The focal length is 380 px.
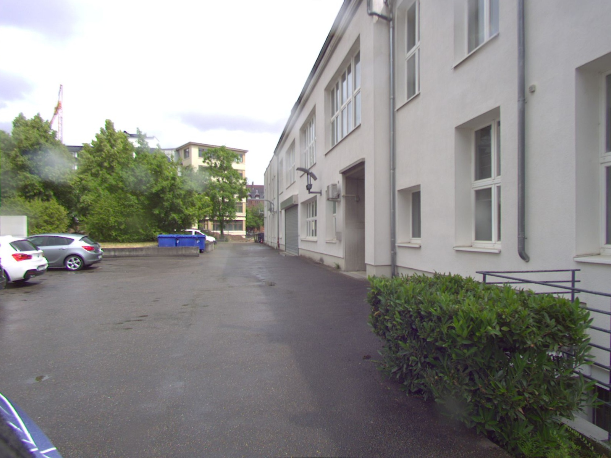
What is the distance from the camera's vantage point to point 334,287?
10153mm

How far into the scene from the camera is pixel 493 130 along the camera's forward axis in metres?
7.01

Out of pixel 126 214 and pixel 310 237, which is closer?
pixel 310 237

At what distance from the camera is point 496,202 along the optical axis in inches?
272

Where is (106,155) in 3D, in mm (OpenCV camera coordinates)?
(-21946, -7914, 42891)

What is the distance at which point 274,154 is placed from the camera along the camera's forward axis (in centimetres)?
3432

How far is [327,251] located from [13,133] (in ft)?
130

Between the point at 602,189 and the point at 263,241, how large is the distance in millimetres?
49548

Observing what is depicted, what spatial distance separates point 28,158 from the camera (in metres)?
39.5

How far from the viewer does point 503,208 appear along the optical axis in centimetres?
615

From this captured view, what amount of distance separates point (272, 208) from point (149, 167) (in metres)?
11.9

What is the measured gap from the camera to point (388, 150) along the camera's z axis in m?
10.5

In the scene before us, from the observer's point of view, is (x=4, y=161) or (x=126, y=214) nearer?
(x=126, y=214)

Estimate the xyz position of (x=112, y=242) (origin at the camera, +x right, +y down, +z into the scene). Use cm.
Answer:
(-1437, 96, 2902)

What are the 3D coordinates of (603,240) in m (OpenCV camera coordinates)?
(3.89, 0.14, 4.85)

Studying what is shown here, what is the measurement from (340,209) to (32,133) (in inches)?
1634

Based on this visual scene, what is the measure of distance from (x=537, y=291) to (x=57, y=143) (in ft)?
161

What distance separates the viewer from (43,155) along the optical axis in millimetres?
39572

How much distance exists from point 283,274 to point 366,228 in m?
3.76

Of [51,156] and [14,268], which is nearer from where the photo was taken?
[14,268]

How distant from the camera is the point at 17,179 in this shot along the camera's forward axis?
38.5m

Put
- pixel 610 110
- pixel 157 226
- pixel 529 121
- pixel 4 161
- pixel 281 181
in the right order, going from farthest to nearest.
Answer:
pixel 4 161
pixel 281 181
pixel 157 226
pixel 529 121
pixel 610 110

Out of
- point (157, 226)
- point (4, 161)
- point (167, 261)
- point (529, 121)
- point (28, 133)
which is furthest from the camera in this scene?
point (28, 133)
